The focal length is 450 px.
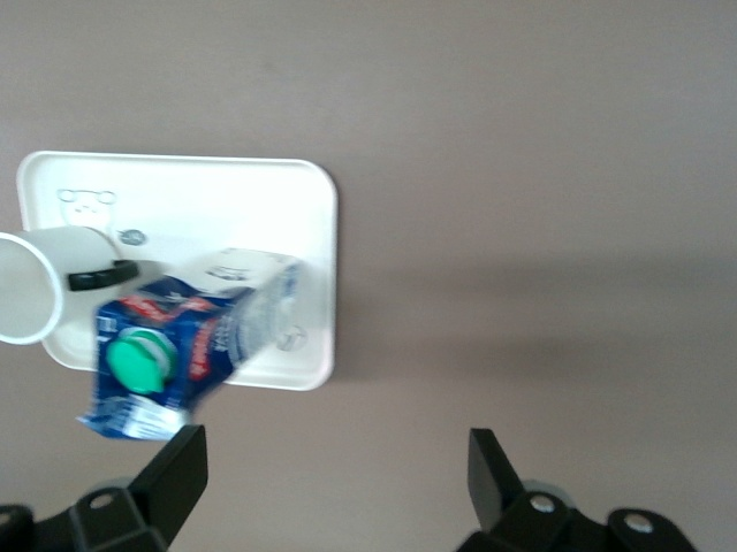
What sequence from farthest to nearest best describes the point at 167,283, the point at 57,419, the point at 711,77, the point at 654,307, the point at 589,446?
the point at 57,419
the point at 589,446
the point at 654,307
the point at 711,77
the point at 167,283

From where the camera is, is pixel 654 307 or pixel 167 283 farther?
pixel 654 307

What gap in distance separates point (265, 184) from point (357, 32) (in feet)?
0.50

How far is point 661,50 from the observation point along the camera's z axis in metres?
0.35

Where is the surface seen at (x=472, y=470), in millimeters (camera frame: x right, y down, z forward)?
(32, 62, 142)

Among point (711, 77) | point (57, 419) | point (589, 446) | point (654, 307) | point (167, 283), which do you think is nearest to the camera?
point (167, 283)

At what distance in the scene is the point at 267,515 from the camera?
49.1cm

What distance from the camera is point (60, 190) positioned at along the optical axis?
0.43 meters

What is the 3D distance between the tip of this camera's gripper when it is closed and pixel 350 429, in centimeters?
30.6

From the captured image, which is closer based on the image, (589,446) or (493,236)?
(493,236)

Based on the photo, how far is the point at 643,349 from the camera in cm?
40.2

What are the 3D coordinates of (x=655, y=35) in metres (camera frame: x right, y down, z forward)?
(0.223, -0.190, 0.346)

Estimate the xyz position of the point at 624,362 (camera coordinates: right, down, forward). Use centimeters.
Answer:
(23.3, 7.8, 40.7)

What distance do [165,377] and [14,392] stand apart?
0.39 metres

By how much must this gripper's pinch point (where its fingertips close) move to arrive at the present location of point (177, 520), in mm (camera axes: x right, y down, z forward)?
(-45, 11, -36)

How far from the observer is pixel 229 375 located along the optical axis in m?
0.30

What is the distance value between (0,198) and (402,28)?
423 mm

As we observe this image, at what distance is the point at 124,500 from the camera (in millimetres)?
107

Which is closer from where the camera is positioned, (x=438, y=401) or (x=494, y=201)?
(x=494, y=201)

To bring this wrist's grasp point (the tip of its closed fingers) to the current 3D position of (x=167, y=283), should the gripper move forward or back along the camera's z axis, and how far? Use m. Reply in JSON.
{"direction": "forward", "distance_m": 0.148}

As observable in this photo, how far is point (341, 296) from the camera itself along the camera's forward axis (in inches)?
16.67

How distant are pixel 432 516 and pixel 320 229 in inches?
12.70

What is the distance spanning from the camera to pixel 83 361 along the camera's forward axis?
0.47 m

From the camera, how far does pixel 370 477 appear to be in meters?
0.47

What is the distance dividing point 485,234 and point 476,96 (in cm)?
11.7

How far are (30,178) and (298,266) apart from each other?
0.28m

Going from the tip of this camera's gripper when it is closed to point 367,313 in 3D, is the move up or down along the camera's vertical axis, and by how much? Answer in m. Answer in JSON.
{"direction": "up", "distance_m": 0.026}
